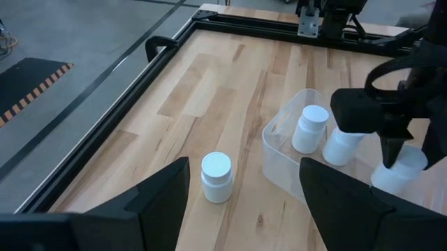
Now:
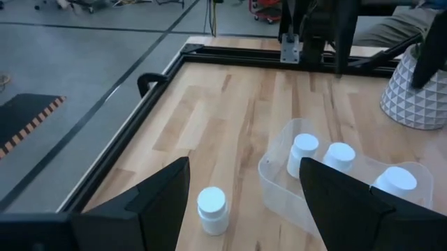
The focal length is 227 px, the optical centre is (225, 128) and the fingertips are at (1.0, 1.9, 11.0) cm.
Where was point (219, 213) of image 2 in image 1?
[224, 179]
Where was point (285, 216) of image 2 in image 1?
[290, 191]
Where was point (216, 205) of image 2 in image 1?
[221, 170]
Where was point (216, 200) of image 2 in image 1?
[221, 166]
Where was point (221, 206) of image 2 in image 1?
[226, 171]
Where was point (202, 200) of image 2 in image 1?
[207, 165]
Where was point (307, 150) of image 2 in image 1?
[316, 122]
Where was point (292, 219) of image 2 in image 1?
[297, 195]
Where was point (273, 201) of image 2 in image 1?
[278, 173]
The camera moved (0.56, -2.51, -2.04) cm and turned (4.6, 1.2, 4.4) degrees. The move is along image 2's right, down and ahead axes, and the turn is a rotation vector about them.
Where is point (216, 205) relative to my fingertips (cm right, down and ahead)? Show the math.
Match in image 1: (221, 170)
Lens distortion: small
Without the rotation = (221, 170) rotated by (-4.6, -1.2, -4.4) degrees = (220, 190)
Disparity in y = 190 − 205 = -15 px
Pixels from centre = 190 − 128 = 62 px
Depth = (focal length × move down − pixels from centre × move ahead) ÷ disparity = (227 × (-2.51) − 62 × (-2.04)) ÷ (-15) = (-569.77 − (-126.48)) ÷ (-15) = -443.29 ÷ (-15) = 29.6 cm
Right of the camera = (x − centre x) × depth ÷ focal length = (216 − 225) × 29.6 ÷ 227 = -1.2 cm
Down from the camera = (y − centre y) × depth ÷ focal length = (205 − 128) × 29.6 ÷ 227 = 10.0 cm
From the fingertips = (right, down, depth) − fingertips = (-1.2, 10.0, 29.6) − (1.0, 1.9, 11.0) = (-2.2, 8.1, 18.6) cm
Would the fingertips close on that exact spot? no
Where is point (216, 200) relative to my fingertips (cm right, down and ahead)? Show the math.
Match in image 1: (221, 166)
Lens distortion: small
Without the rotation = (221, 166) rotated by (-4.6, -1.2, -4.4) degrees = (220, 185)
Disparity in y = 185 − 200 = -15 px
Pixels from centre = 185 − 128 = 57 px
Depth = (focal length × move down − pixels from centre × move ahead) ÷ disparity = (227 × (-2.51) − 57 × (-2.04)) ÷ (-15) = (-569.77 − (-116.28)) ÷ (-15) = -453.49 ÷ (-15) = 30.2 cm
Right of the camera = (x − centre x) × depth ÷ focal length = (216 − 225) × 30.2 ÷ 227 = -1.2 cm
Down from the camera = (y − centre y) × depth ÷ focal length = (200 − 128) × 30.2 ÷ 227 = 9.6 cm
From the fingertips = (right, down, depth) − fingertips = (-1.2, 9.6, 30.2) − (1.0, 1.9, 11.0) = (-2.2, 7.7, 19.2) cm
Would the fingertips close on that exact spot? no
